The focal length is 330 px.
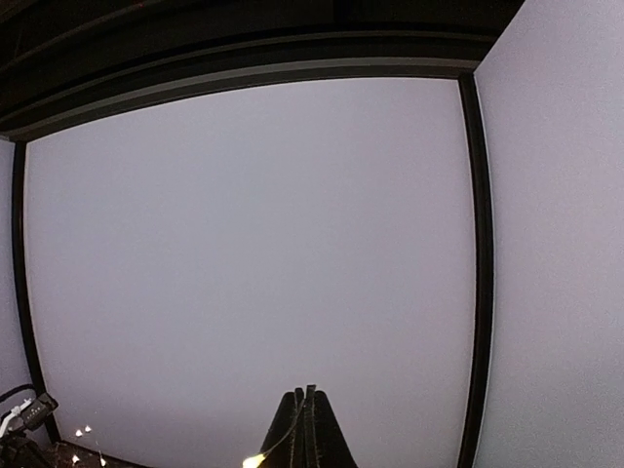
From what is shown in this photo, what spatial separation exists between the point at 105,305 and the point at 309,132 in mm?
635

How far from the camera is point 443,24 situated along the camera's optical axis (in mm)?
1844

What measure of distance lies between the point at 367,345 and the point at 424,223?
10.72 inches

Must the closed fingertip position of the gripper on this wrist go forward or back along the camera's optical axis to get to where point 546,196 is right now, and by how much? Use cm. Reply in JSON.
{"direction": "forward", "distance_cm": 30.1}

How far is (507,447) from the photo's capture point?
0.46m

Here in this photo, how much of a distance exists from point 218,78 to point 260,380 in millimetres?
2336

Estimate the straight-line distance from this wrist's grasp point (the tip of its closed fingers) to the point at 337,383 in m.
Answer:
0.62

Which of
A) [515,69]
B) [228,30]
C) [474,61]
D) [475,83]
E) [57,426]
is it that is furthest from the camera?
[228,30]

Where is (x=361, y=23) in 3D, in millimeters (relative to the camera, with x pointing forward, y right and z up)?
(1930, 394, 1424)

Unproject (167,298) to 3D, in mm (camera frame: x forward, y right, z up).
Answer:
(697, -304, -143)

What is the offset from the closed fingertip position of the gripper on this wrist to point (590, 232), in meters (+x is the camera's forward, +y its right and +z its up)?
(0.205, 0.345, 0.055)

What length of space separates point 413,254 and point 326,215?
192mm

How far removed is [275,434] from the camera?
6.8 cm

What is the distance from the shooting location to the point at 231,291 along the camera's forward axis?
2.230 feet

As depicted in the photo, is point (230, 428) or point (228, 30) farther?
point (228, 30)

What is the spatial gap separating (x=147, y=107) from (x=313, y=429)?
0.81m

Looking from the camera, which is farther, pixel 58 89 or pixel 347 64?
pixel 58 89

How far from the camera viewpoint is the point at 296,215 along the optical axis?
0.67 meters

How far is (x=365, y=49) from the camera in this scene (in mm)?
2008

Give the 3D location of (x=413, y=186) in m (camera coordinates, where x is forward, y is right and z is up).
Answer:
(0.640, 0.222, 0.096)

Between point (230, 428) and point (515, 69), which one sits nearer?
point (515, 69)

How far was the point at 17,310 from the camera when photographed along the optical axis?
0.72m

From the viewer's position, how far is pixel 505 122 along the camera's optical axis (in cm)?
49.3

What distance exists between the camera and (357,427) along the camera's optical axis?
64.7 cm

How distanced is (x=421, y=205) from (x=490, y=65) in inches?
12.33

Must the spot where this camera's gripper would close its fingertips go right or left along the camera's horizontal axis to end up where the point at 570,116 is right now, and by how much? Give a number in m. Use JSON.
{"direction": "right", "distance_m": 0.338}

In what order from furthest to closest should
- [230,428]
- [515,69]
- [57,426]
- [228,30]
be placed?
[228,30] > [57,426] > [230,428] > [515,69]
